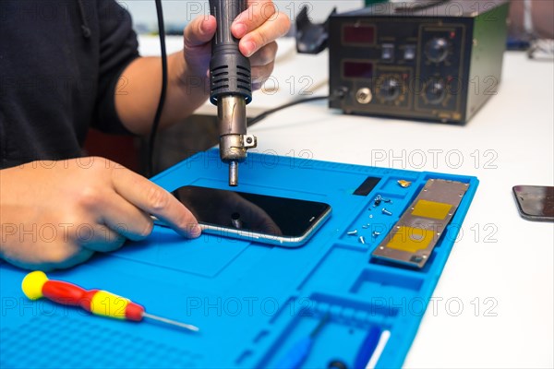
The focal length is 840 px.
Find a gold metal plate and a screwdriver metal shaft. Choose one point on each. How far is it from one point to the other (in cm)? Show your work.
Gold metal plate: at (422, 223), depth ≈ 66.7 cm
Screwdriver metal shaft: at (171, 322), depth ≈ 55.5 cm
Difference in the image plane ≈ 19.6 cm
Depth difference = 66.7 - 55.5 = 11.2 cm
Total distance = √(difference in the image plane² + depth difference²) = √(19.6² + 11.2²) = 22.6 cm
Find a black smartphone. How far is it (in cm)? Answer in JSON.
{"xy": [254, 215], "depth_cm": 68.8}
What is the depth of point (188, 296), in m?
0.584
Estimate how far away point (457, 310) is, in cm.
58.3
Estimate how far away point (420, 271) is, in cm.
60.9
